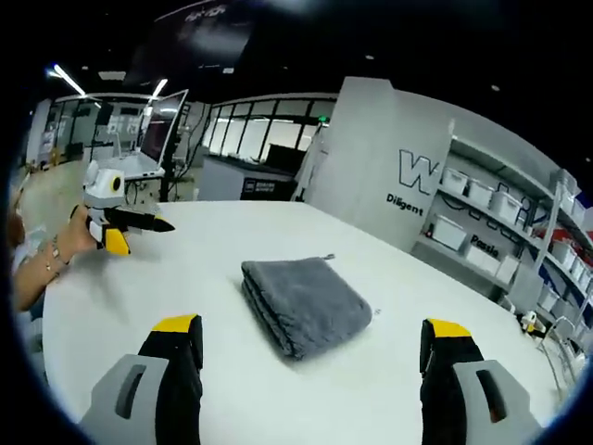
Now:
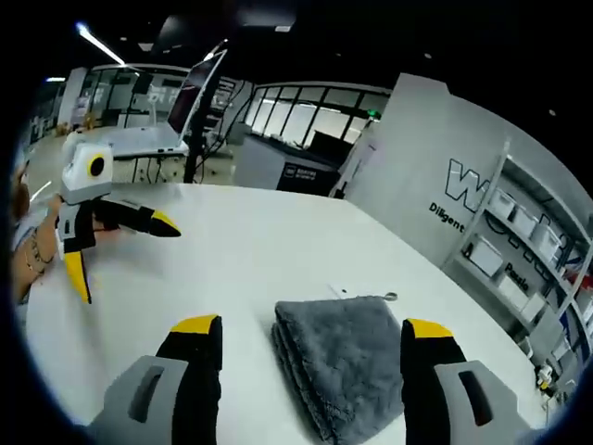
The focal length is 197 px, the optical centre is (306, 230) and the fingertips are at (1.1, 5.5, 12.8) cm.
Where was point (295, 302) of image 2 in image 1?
[255, 261]
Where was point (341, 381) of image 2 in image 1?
[289, 302]
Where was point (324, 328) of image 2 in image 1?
[276, 273]
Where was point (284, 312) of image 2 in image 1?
[247, 267]
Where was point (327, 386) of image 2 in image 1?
[279, 304]
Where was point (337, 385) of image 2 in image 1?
[287, 305]
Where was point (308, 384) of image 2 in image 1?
[266, 307]
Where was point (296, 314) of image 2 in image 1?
[255, 266]
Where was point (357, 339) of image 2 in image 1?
[301, 280]
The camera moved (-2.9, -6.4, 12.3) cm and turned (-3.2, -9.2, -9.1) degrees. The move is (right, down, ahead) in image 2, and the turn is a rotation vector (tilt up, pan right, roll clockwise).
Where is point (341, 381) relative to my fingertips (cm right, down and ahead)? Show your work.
In image 1: (289, 302)
Lens distortion: too large to triangulate
Depth by eye ~ 15.1 cm
Right of the camera ~ 3.4 cm
Down from the camera ~ 15.0 cm
From the fingertips = (right, down, depth) - fingertips = (3.4, 15.0, 15.1) - (1.1, 5.5, 12.8) = (2.3, 9.5, 2.3) cm
Would the fingertips close on that exact spot? no
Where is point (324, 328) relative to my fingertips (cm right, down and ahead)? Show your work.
In image 1: (276, 273)
Lens distortion: too large to triangulate
Depth by eye ~ 20.4 cm
Right of the camera ~ 2.0 cm
Down from the camera ~ 11.2 cm
From the fingertips = (right, down, depth) - fingertips = (2.0, 11.2, 20.4) - (1.1, 5.5, 12.8) = (0.9, 5.7, 7.6) cm
Would the fingertips close on that exact spot? no
